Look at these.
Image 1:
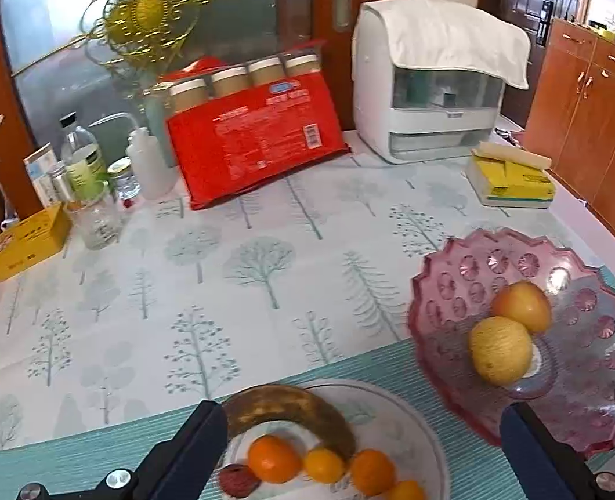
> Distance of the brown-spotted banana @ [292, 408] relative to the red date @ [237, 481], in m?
0.08
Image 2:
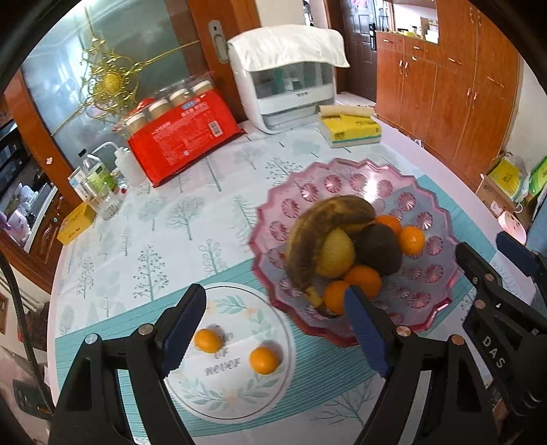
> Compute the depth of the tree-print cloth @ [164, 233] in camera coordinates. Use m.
0.39
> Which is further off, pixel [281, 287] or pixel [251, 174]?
pixel [251, 174]
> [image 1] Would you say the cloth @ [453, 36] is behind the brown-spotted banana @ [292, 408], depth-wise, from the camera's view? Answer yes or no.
yes
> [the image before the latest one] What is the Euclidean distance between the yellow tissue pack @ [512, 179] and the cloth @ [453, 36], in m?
0.25
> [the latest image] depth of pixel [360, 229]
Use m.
0.24
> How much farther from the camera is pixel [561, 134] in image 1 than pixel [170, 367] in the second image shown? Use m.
1.63
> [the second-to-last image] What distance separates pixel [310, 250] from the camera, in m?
0.47
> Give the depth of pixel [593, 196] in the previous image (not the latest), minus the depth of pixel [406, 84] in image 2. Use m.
0.31
